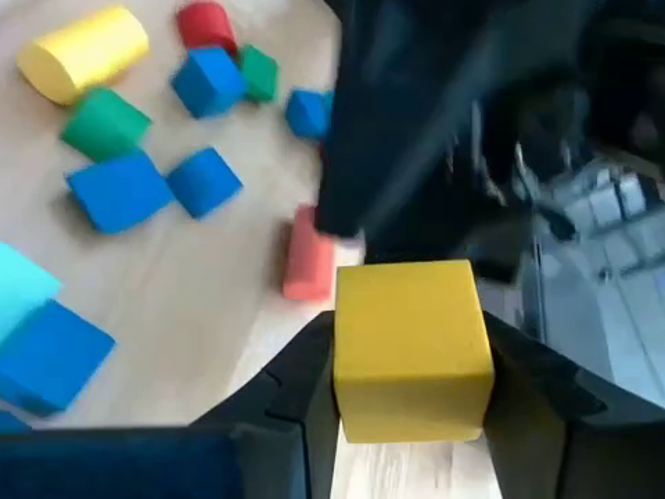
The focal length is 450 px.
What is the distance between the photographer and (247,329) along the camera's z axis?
261 millimetres

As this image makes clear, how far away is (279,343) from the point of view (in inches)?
10.71

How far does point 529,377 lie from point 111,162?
211mm

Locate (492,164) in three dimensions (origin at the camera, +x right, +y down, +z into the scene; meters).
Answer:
(0.058, -0.031, 0.159)

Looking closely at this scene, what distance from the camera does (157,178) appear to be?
0.231 m

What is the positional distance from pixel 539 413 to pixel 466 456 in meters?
0.330

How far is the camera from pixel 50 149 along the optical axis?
223 mm

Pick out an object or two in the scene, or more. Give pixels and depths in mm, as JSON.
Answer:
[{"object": "yellow cube", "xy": [410, 345], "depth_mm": 89}]

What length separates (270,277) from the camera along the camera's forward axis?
0.938 feet

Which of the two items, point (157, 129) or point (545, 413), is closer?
point (545, 413)

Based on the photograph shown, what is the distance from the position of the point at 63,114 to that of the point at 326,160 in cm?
19.5

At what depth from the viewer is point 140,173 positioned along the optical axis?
225 mm

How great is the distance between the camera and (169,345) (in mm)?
227

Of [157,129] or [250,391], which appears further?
[157,129]

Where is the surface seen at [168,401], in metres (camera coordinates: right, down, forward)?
(-0.078, 0.072, 0.217)

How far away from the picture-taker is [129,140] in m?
0.231

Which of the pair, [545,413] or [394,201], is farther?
[394,201]

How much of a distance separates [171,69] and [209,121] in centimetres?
3.9
